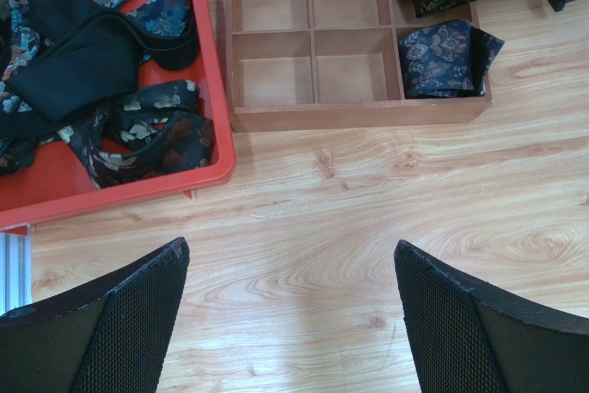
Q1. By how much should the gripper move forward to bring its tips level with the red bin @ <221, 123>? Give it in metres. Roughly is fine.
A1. About 0.17 metres, forward only.

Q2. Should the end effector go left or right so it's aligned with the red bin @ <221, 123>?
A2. The answer is left.

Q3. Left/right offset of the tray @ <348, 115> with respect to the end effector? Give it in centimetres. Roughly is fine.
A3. 6 centimetres right, roughly.

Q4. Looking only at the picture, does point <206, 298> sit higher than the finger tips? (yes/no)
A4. No.

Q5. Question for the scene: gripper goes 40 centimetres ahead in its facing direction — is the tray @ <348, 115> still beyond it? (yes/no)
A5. No

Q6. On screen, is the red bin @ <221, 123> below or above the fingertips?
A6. In the picture, the red bin @ <221, 123> is above the fingertips.

